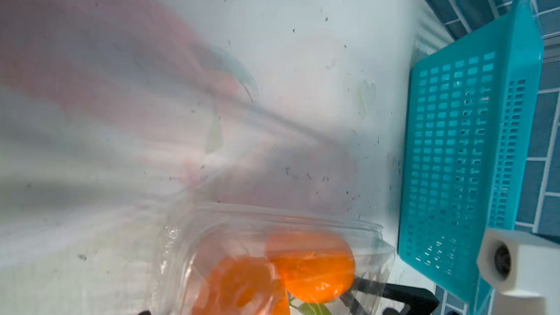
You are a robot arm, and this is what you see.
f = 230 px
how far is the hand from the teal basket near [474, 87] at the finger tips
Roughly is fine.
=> 329 millimeters
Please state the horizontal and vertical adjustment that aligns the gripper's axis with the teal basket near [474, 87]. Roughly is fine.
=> right: 238 millimeters; up: 60 millimeters
